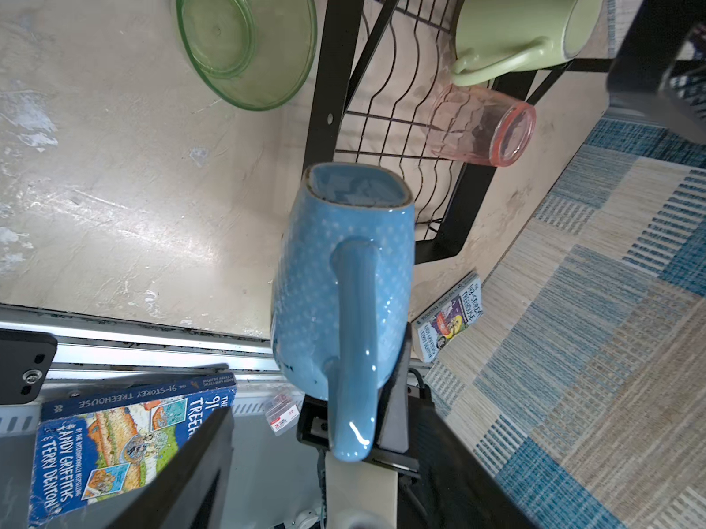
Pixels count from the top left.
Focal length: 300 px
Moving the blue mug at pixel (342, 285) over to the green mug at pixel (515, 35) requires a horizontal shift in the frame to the right.
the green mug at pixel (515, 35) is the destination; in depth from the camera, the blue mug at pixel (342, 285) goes farther
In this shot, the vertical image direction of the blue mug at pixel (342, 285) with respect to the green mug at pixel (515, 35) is down.
